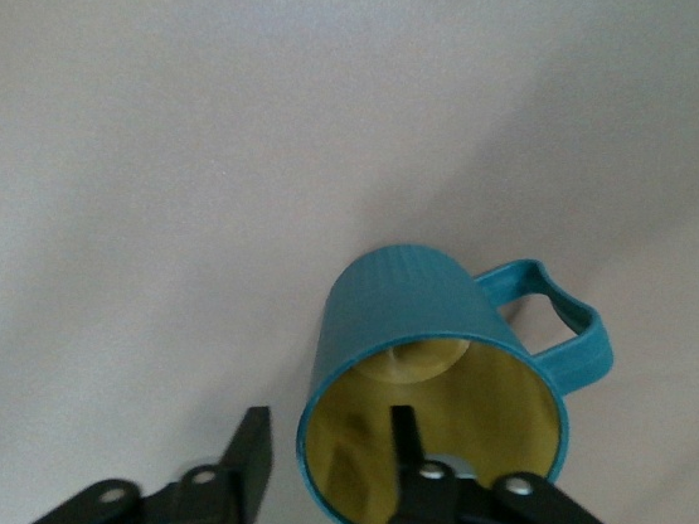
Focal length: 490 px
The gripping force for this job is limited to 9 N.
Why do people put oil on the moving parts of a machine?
Oil reduces friction, so the parts move smoothly and wear out more slowly.
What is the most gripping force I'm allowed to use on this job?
The gripping force is limited to 9 N.
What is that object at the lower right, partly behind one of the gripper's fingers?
A mug
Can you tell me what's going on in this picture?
A blue mug with a yellow inside lies on its side on a plain pale surface, with two black gripper fingers reaching in from the bottom edge.
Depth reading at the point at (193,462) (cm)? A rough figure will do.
26 cm
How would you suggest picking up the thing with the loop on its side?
By its handle or rim
